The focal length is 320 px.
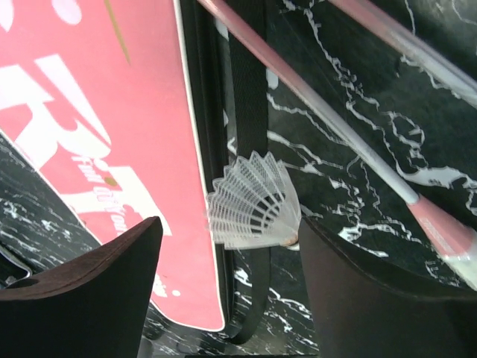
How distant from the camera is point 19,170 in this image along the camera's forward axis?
32.5 cm

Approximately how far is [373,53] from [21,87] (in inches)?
8.69

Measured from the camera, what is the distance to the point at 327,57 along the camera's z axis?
6.07 inches

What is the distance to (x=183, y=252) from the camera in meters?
0.313

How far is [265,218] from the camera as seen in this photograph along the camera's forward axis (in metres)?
0.215

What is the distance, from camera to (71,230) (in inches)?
15.55

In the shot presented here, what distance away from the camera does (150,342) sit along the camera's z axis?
708 mm

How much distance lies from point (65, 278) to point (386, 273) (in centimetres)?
8.0

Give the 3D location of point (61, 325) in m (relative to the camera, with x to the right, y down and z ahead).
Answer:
(-0.035, 0.029, 0.062)

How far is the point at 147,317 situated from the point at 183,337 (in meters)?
0.079

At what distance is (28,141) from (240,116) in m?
0.184

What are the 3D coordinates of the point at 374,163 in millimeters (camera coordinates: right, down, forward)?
(70, -8, 167)

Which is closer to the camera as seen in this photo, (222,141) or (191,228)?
(222,141)

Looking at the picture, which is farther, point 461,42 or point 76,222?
point 76,222

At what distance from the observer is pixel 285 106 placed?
18.0 cm

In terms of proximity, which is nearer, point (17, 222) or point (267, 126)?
point (267, 126)

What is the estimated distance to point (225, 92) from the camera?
185 millimetres
